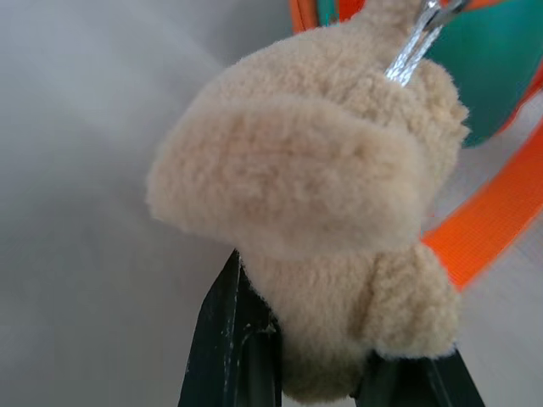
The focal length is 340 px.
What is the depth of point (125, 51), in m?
0.15
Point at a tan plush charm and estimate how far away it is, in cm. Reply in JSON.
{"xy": [260, 171], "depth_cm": 5.6}
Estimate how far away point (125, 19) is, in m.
0.17
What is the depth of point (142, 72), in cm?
15.1
